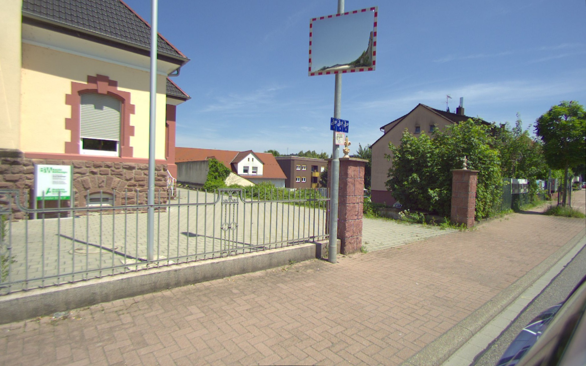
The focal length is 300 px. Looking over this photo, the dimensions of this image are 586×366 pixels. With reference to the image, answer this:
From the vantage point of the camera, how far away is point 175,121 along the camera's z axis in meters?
17.4

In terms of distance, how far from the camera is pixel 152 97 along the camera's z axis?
14.8ft

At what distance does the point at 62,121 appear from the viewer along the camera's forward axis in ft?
31.4

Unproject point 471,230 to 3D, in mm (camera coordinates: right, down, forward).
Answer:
(5196, 1412, 8651)

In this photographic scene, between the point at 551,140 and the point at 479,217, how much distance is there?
8.12 m

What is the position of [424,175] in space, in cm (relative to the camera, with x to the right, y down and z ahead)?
(487, -15, 1091)

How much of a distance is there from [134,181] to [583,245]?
13.3 metres

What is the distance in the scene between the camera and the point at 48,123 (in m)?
9.36

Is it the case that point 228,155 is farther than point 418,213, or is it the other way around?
point 228,155

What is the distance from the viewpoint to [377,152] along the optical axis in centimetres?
4116

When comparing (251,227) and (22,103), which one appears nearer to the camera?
(251,227)

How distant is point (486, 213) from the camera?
1020 centimetres

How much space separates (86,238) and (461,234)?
350 inches

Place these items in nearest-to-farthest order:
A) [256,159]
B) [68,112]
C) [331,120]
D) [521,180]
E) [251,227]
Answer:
[331,120] → [251,227] → [68,112] → [521,180] → [256,159]

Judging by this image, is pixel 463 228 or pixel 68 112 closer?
pixel 463 228

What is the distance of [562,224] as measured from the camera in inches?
414

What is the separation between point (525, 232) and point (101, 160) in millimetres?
13349

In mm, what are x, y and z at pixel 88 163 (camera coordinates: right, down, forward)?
(-6607, -507, 9950)

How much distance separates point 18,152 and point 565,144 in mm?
20571

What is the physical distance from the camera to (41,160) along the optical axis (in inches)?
362

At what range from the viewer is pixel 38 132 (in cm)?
922

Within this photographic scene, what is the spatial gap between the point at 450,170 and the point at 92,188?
12.1 metres

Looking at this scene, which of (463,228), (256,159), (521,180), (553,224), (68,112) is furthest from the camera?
(256,159)
